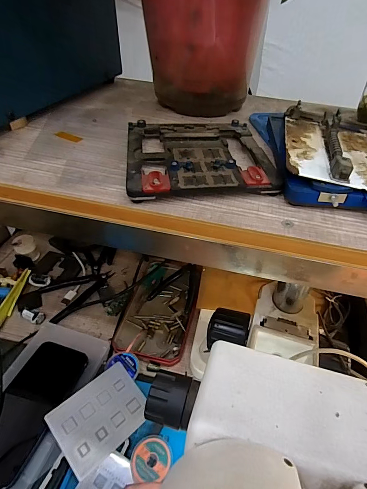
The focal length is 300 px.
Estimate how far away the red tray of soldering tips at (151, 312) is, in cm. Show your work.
Edge pixels: (171, 260), (143, 359)
Actual span ≈ 17.1 cm
Apparent span = √((171 − 143)² + (359 − 260)²) = 103 px
Depth = focal length × actual span / apparent span = 300 × 17.1 / 103 = 49.8 cm
